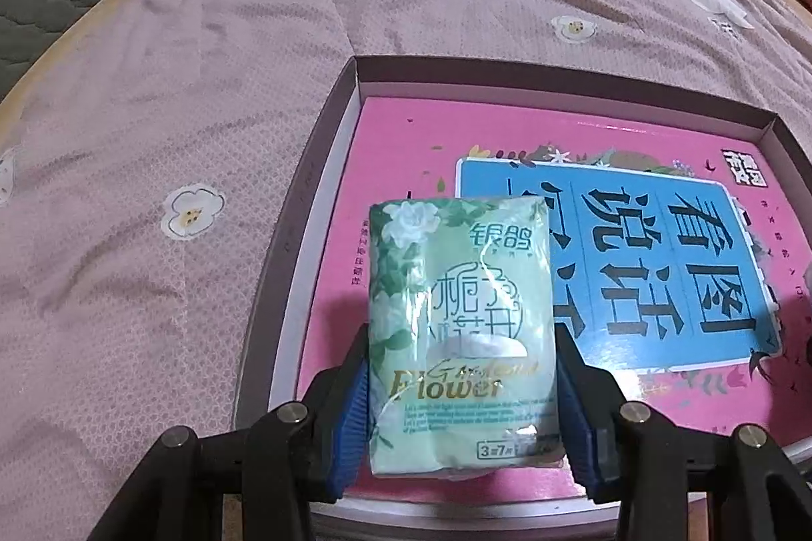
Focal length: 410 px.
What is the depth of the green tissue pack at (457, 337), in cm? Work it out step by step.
Actual size ≈ 4.6 cm
Edge pixels: (369, 339), (553, 335)
Apparent size = sqrt((553 - 369)^2 + (339 - 335)^2) = 184 px
Distance = focal length * actual size / apparent size = 410 * 4.6 / 184 = 10.2 cm
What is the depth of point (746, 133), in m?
0.25
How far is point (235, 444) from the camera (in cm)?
6.6
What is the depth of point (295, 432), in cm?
6.8
